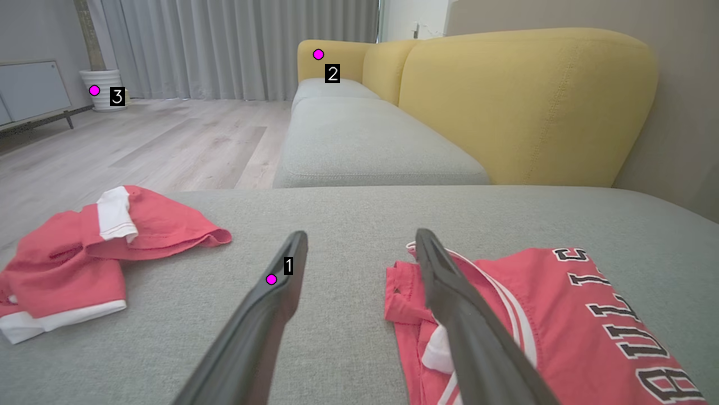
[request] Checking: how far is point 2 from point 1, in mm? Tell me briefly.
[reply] 2961 millimetres or so.
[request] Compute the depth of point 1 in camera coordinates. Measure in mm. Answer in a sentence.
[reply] The camera is 80 millimetres from point 1.
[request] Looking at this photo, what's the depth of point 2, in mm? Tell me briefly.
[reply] Approximately 2580 millimetres.
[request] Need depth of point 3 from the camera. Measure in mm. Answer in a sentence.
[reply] I'd say 2498 millimetres.
